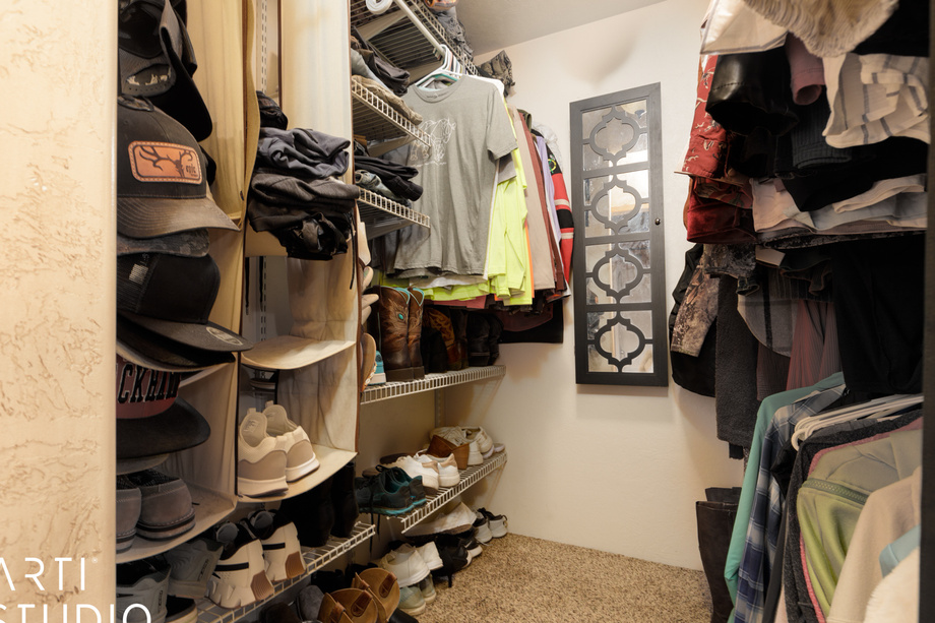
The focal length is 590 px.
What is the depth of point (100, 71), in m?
0.72
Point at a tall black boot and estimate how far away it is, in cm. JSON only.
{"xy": [714, 561], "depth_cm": 171.5}
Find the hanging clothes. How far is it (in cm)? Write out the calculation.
Location: (455, 177)
Opposite edges: (438, 270), (470, 79)
Size in pixels = sqrt((470 - 438)^2 + (270 - 79)^2) = 194 px
Real size ≈ 65.8 cm
Distance = focal length * real size / size in pixels = 590 * 65.8 / 194 = 200.1 cm
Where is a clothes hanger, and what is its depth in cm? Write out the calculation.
Location: (852, 415)
Opposite edges: (793, 432), (921, 394)
Size in pixels = sqrt((921 - 793)^2 + (432 - 394)^2) = 134 px
Real size ≈ 24.9 cm
Distance = focal length * real size / size in pixels = 590 * 24.9 / 134 = 109.6 cm
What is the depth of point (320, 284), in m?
1.44
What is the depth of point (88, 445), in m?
0.70
